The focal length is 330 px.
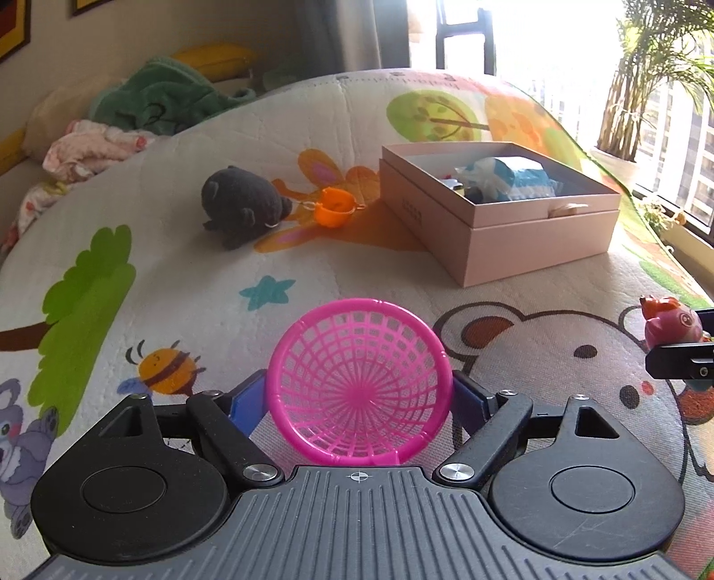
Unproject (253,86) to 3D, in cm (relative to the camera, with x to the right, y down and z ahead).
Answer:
(-31.6, -63.0, 83.4)

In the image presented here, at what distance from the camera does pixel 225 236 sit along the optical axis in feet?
1.12

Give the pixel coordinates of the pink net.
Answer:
(357, 384)

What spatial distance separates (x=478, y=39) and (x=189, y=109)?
2560mm

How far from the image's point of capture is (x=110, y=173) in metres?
0.36

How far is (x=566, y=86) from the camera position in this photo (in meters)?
1.67

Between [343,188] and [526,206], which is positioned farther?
[343,188]

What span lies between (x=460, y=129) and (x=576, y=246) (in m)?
0.31

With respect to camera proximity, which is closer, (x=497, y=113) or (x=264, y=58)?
(x=497, y=113)

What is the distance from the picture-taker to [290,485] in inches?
2.28

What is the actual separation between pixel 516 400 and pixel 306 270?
223 mm

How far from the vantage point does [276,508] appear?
0.05m

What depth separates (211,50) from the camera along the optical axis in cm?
75.2

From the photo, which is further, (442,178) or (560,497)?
(442,178)

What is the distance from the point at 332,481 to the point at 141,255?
0.37m

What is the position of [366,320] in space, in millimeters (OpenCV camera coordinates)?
(4, 11, 149)

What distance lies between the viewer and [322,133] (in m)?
0.41

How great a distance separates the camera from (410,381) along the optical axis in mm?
139
